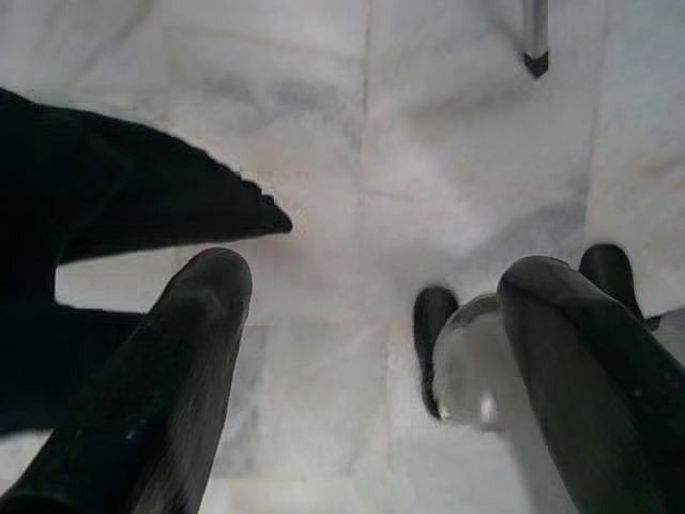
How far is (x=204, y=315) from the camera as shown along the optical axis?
0.234ft

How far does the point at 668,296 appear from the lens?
591 mm

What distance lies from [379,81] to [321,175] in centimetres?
14.5

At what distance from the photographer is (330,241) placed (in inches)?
23.43

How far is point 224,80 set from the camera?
1.895 ft

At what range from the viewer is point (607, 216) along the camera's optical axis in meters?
0.58

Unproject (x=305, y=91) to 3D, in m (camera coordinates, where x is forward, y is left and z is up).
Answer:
(0.578, 0.052, 0.224)

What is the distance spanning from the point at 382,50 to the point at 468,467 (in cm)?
58.5

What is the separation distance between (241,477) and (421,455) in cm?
26.1

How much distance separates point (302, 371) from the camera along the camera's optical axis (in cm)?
60.8

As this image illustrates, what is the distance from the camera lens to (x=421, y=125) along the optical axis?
0.58 m

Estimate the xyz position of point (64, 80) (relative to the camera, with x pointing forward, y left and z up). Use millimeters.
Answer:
(582, 382, 242)

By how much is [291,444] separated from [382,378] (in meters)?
0.16

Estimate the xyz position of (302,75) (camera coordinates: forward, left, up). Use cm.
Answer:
(57.6, 5.6, 24.4)

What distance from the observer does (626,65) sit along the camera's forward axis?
1.842ft

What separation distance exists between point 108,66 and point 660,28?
72.9 cm

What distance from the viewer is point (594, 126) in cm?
56.9

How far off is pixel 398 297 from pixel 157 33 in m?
0.48
